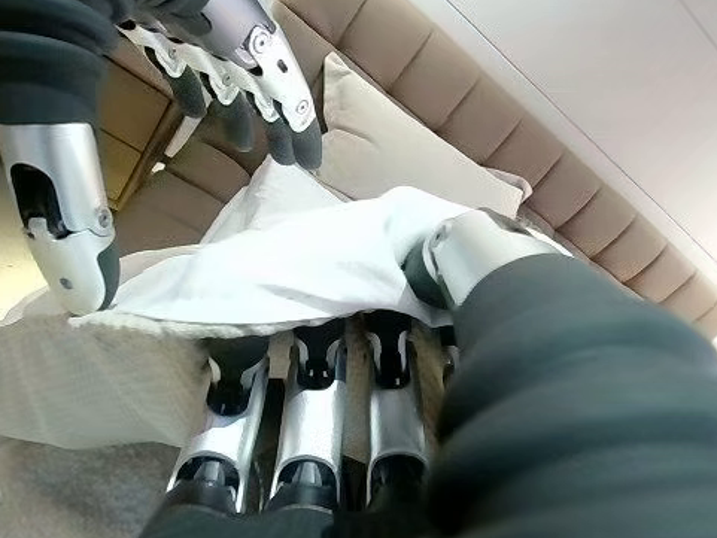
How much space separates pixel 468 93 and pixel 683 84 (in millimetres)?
700

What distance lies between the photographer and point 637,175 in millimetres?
1589

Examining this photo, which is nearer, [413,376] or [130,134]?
[413,376]

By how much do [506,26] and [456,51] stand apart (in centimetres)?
20.0

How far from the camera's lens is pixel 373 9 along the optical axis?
117.6 centimetres

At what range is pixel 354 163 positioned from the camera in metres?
1.055

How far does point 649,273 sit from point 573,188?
0.433 m

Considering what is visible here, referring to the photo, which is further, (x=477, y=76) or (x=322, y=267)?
(x=477, y=76)

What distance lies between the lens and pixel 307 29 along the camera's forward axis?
1.165m

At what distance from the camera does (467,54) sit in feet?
4.199

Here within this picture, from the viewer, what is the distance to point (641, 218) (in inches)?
60.52

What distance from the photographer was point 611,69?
4.594ft

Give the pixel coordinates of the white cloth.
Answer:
(269, 270)

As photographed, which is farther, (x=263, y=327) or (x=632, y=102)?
(x=632, y=102)

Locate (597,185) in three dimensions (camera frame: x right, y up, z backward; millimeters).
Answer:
(766, 264, -1477)

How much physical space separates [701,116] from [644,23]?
1.242ft

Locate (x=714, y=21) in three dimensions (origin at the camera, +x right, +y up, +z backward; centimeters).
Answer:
(102.1, 70.8, -132.3)

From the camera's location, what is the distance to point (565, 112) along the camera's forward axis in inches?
57.91
